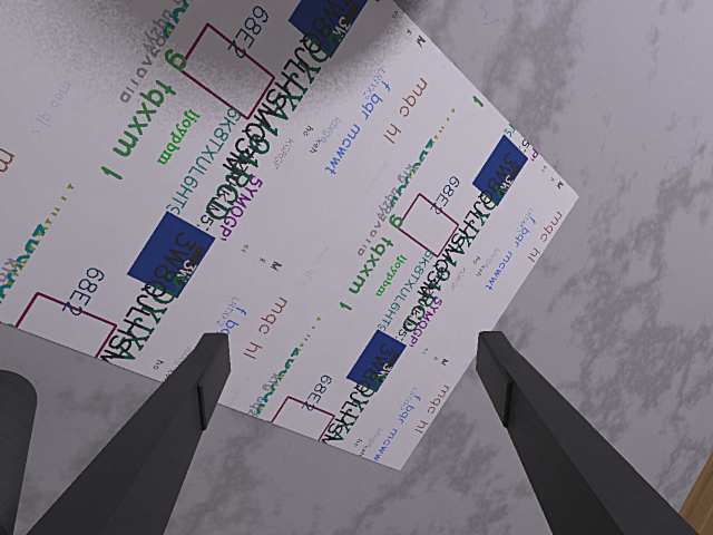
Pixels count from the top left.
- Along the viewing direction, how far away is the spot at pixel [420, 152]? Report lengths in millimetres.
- 273mm
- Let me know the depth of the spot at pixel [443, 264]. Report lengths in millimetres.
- 302mm
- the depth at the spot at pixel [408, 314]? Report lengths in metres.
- 0.302m
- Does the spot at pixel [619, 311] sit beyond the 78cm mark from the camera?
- nope
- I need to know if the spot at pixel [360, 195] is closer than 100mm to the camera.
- nope
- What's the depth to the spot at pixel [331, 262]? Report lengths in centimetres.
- 27.0cm
